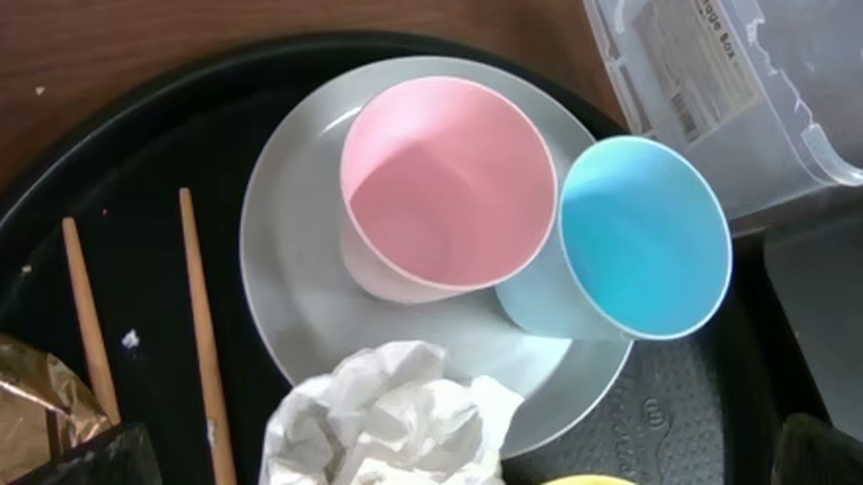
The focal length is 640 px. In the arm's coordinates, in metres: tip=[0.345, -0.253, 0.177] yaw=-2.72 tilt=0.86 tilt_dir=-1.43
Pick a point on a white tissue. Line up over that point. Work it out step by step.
White tissue: pixel (384, 435)
Spot straight below the gripper: (346, 458)
Offset right in the picture ≈ 0.012 m
Offset up in the picture ≈ 0.008 m
Picture right, in the arm's axes = (cos(yaw), sin(yaw)) = (cos(-2.72), sin(-2.72)) = (-0.912, -0.409)
Picture up, in the arm's axes = (-sin(yaw), cos(yaw)) = (0.409, -0.912)
Move = offset right * picture right + offset up * picture up = 0.012 * (-0.912, -0.409) + 0.008 * (0.409, -0.912) = (-0.008, -0.012) m
Target = tip + move = (0.345, -0.253) + (-0.008, -0.012) = (0.337, -0.265) m
Distance to move = sqrt((-0.008)^2 + (-0.012)^2) = 0.014 m
Lined up already (within 0.02 m)? 0.014 < 0.02, so yes
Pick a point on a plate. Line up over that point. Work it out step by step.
Plate: pixel (319, 321)
Spot straight below the gripper: (346, 458)
Offset right in the picture ≈ -0.009 m
Offset up in the picture ≈ 0.055 m
Picture right, in the arm's axes = (cos(yaw), sin(yaw)) = (cos(-2.72), sin(-2.72)) = (-0.912, -0.409)
Picture up, in the arm's axes = (-sin(yaw), cos(yaw)) = (0.409, -0.912)
Move = offset right * picture right + offset up * picture up = -0.009 * (-0.912, -0.409) + 0.055 * (0.409, -0.912) = (0.031, -0.046) m
Target = tip + move = (0.345, -0.253) + (0.031, -0.046) = (0.376, -0.299) m
Distance to move = sqrt(0.031^2 + (-0.046)^2) = 0.055 m
Lined up already (within 0.02 m)? 0.055 >= 0.02, so no
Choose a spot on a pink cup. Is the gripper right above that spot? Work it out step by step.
Pink cup: pixel (419, 253)
Spot straight below the gripper: (346, 458)
Offset right in the picture ≈ 0.031 m
Offset up in the picture ≈ 0.088 m
Picture right, in the arm's axes = (cos(yaw), sin(yaw)) = (cos(-2.72), sin(-2.72)) = (-0.912, -0.409)
Picture up, in the arm's axes = (-sin(yaw), cos(yaw)) = (0.409, -0.912)
Move = offset right * picture right + offset up * picture up = 0.031 * (-0.912, -0.409) + 0.088 * (0.409, -0.912) = (0.008, -0.093) m
Target = tip + move = (0.345, -0.253) + (0.008, -0.093) = (0.353, -0.346) m
Distance to move = sqrt(0.008^2 + (-0.093)^2) = 0.093 m
Lined up (within 0.02 m)? 0.093 >= 0.02, so no
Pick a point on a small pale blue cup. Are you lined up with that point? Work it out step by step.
Small pale blue cup: pixel (623, 278)
Spot straight below the gripper: (346, 458)
Offset right in the picture ≈ 0.108 m
Offset up in the picture ≈ 0.072 m
Picture right, in the arm's axes = (cos(yaw), sin(yaw)) = (cos(-2.72), sin(-2.72)) = (-0.912, -0.409)
Picture up, in the arm's axes = (-sin(yaw), cos(yaw)) = (0.409, -0.912)
Move = offset right * picture right + offset up * picture up = 0.108 * (-0.912, -0.409) + 0.072 * (0.409, -0.912) = (-0.069, -0.110) m
Target = tip + move = (0.345, -0.253) + (-0.069, -0.110) = (0.276, -0.363) m
Distance to move = sqrt((-0.069)^2 + (-0.110)^2) = 0.130 m
Lined up (within 0.02 m)? 0.130 >= 0.02, so no
